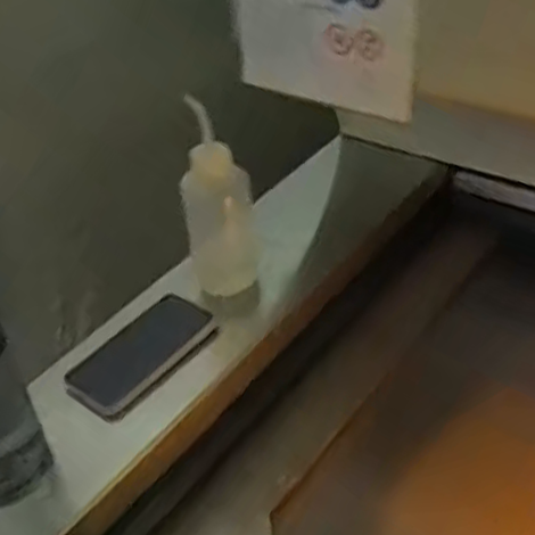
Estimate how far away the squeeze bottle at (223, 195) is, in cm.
83.0
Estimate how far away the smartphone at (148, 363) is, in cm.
80.3
